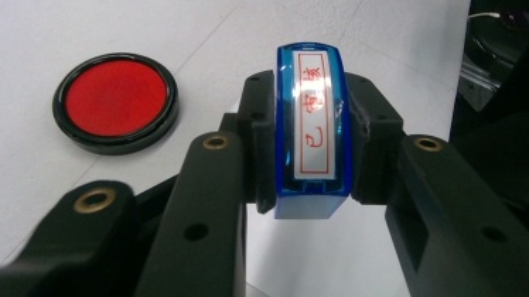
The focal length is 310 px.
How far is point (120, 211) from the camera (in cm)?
5.7
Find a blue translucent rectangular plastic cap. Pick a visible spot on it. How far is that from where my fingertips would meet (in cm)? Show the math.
Where the fingertips would meet: pixel (297, 114), depth ≈ 10.8 cm
Blue translucent rectangular plastic cap: pixel (314, 178), depth ≈ 9.2 cm
Forward = object depth − fingertip depth = 9.2 − 10.8 = -1.6 cm
Right of the fingertips ≈ 0.4 cm
Down from the fingertips ≈ 2.0 cm
Straight-line distance = √(forward² + right² + down²) = √((-1.6)² + 0.4² + 2.0²) = 2.6 cm
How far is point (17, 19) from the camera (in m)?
0.214
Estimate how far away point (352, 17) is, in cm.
28.1
